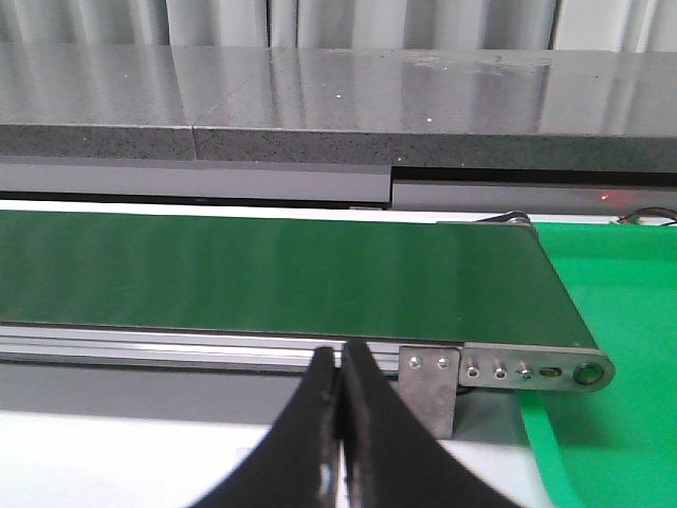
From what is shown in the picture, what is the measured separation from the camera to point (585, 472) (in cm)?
29.0

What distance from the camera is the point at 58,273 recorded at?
1.152ft

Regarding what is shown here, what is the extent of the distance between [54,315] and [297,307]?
143 mm

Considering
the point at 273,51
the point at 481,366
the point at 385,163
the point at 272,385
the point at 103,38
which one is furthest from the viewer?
the point at 103,38

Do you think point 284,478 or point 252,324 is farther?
point 252,324

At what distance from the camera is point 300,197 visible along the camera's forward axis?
2.007ft

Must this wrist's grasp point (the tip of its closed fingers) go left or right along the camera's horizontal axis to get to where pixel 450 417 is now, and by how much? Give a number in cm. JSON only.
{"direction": "right", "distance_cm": 6.4}

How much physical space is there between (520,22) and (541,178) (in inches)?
24.36

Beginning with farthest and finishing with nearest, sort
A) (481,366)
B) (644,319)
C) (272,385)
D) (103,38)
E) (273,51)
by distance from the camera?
(103,38)
(273,51)
(644,319)
(272,385)
(481,366)

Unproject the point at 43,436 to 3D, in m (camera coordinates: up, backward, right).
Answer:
(-0.118, -0.318, -0.176)

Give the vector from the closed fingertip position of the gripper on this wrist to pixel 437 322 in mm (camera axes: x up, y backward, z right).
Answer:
(-15, -186, 56)

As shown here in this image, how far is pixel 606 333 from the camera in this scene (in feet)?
1.306

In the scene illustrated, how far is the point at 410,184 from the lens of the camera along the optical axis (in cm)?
59.6

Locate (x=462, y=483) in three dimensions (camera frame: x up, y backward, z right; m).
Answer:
(-0.030, -0.065, 0.016)

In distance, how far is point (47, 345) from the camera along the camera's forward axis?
306mm

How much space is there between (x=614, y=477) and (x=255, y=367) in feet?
0.683

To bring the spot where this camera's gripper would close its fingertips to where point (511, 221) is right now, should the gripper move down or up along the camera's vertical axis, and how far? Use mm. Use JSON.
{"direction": "up", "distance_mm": 48}

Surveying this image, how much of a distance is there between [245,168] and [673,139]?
0.448 metres

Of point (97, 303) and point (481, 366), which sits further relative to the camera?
point (97, 303)

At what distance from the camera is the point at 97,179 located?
0.616m

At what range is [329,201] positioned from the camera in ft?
2.012

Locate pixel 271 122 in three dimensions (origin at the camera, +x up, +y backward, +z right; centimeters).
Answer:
(13.4, -58.3, -7.1)

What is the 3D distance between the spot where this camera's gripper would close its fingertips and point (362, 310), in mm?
197

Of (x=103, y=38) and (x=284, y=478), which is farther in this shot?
(x=103, y=38)

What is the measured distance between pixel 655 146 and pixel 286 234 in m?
0.396

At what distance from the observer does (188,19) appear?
3.681ft

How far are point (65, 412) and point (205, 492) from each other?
0.117m
